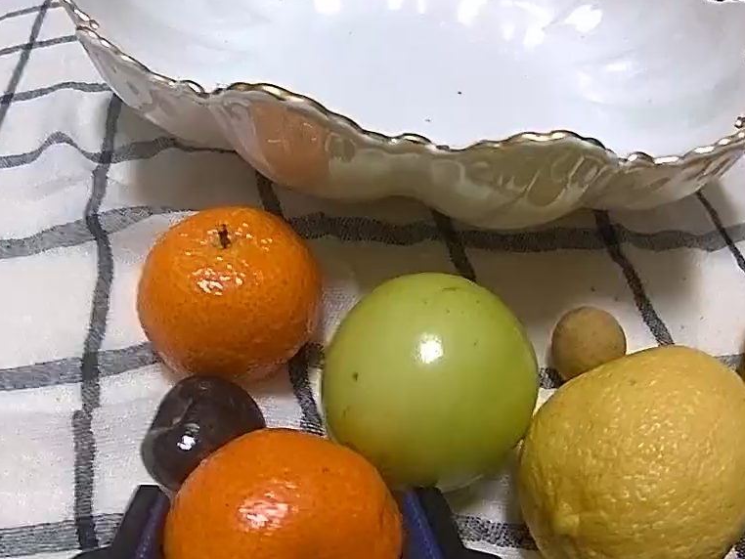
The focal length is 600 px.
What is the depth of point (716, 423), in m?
0.094
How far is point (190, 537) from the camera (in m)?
0.103
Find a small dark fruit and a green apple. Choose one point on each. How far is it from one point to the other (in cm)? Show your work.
Small dark fruit: pixel (203, 414), depth ≈ 13.5 cm
Green apple: pixel (431, 365), depth ≈ 11.6 cm
Gap in the image plane ≈ 4.9 cm
Depth gap = 13.5 - 11.6 = 1.9 cm
Distance = √(gap in the image plane² + depth gap²) = √(4.9² + 1.9²) = 5.3 cm
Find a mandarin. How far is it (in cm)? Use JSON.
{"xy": [284, 529], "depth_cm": 9.9}
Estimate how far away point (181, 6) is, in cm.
24.2
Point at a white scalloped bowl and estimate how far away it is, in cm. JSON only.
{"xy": [464, 43], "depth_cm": 25.0}
